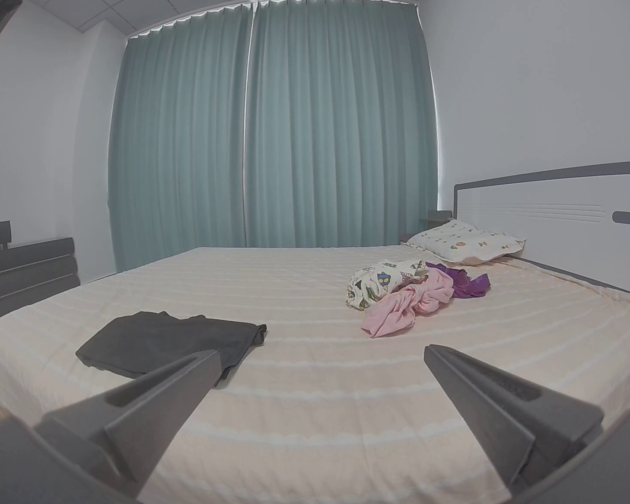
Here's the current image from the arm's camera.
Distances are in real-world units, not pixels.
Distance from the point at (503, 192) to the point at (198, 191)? 7.6 feet
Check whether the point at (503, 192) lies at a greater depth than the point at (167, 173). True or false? false
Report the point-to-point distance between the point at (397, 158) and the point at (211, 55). 6.7 feet
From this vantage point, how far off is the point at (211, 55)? 5.2 feet
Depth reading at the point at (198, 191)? 6.1 feet
